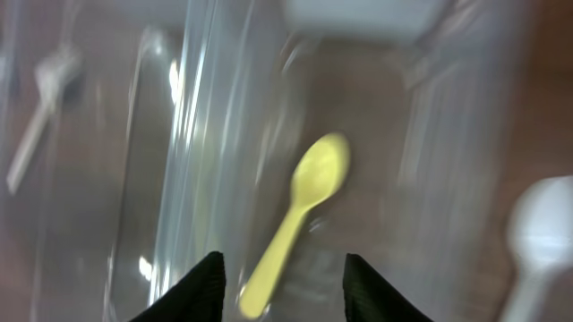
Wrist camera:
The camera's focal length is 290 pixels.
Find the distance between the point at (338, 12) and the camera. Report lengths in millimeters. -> 211 mm
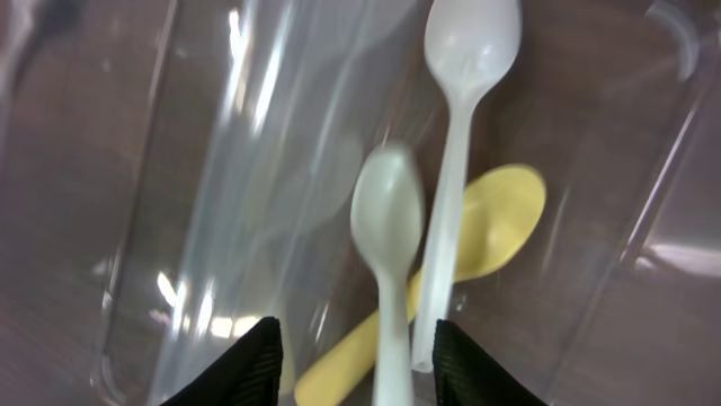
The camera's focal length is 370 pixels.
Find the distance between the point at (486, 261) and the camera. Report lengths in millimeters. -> 143 mm
